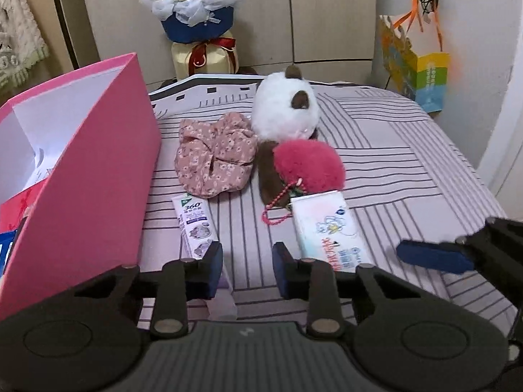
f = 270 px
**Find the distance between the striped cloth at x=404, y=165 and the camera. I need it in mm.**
251 millimetres

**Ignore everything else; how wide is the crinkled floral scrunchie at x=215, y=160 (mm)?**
80 millimetres

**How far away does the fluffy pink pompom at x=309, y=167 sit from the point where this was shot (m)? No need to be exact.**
0.21 metres

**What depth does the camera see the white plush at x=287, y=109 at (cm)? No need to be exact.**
23 centimetres

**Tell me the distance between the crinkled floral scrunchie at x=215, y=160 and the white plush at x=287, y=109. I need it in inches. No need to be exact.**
3 inches

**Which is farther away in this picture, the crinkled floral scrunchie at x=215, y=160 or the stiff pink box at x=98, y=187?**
The crinkled floral scrunchie

